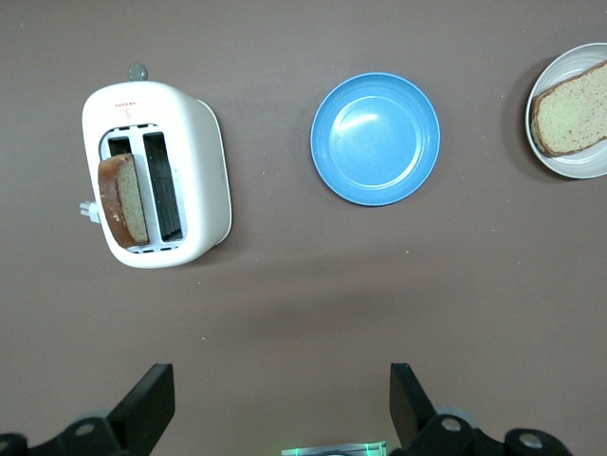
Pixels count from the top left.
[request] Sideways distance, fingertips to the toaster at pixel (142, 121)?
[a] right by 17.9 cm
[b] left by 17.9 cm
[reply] [b]
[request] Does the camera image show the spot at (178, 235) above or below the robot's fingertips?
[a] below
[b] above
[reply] [b]
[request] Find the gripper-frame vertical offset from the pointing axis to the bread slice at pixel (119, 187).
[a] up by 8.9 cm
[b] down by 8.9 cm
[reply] [a]
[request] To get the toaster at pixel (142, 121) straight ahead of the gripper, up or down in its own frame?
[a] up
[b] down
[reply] [a]
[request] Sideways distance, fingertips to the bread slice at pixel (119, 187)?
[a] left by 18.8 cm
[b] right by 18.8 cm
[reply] [a]
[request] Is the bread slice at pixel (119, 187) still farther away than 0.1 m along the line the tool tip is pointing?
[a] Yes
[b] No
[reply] [a]
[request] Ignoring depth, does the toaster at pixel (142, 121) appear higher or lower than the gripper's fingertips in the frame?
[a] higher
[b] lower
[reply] [a]
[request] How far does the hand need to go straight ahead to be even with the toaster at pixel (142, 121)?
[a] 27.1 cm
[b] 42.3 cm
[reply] [a]
